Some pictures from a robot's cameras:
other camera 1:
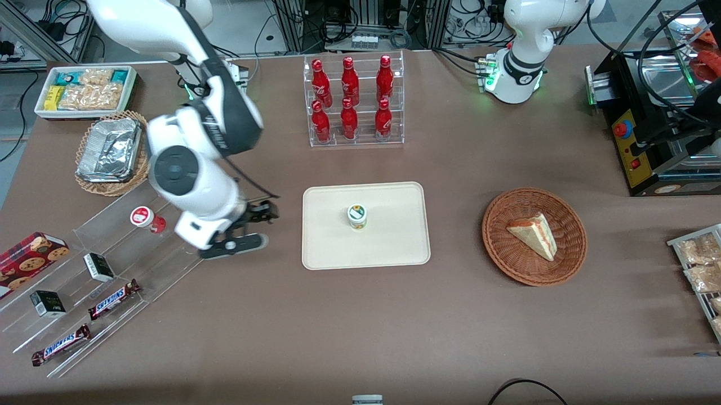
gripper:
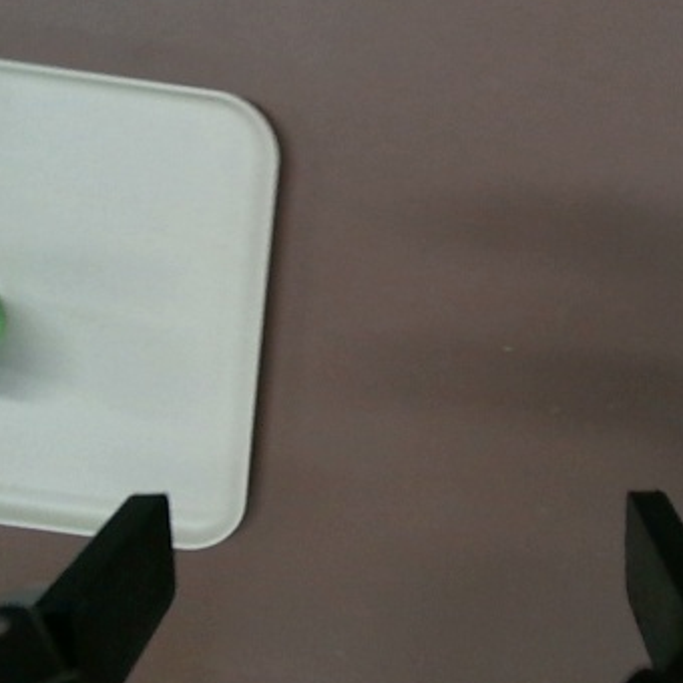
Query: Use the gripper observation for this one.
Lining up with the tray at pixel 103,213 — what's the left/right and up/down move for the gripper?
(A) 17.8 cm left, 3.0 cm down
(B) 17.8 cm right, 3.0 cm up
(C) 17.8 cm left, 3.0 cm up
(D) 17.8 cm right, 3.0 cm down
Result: C
